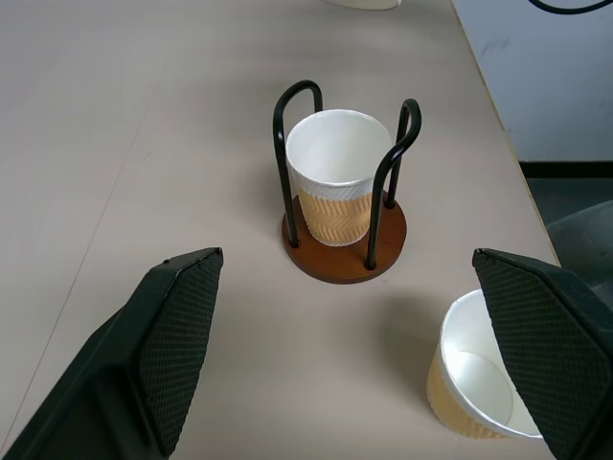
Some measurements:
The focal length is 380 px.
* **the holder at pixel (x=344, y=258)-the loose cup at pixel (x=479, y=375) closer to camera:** loose cup
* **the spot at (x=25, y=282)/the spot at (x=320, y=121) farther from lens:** spot at (x=25, y=282)
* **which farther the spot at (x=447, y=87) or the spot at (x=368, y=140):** spot at (x=447, y=87)
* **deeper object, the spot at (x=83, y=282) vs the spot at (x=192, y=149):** spot at (x=192, y=149)
